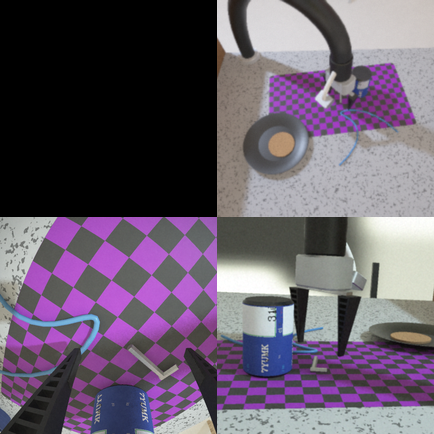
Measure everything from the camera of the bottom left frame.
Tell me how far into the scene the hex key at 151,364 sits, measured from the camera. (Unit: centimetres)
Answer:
The hex key at 151,364 appears at a camera distance of 14.5 centimetres.
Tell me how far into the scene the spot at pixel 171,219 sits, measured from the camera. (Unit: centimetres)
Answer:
The spot at pixel 171,219 appears at a camera distance of 8.8 centimetres.
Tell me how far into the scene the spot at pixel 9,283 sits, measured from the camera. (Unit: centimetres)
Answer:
The spot at pixel 9,283 appears at a camera distance of 12.2 centimetres.
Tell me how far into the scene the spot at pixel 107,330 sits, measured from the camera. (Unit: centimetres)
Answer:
The spot at pixel 107,330 appears at a camera distance of 13.7 centimetres.
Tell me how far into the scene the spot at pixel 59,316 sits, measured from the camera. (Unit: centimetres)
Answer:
The spot at pixel 59,316 appears at a camera distance of 13.4 centimetres.
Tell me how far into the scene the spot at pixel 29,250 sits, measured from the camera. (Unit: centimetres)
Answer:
The spot at pixel 29,250 appears at a camera distance of 10.7 centimetres.
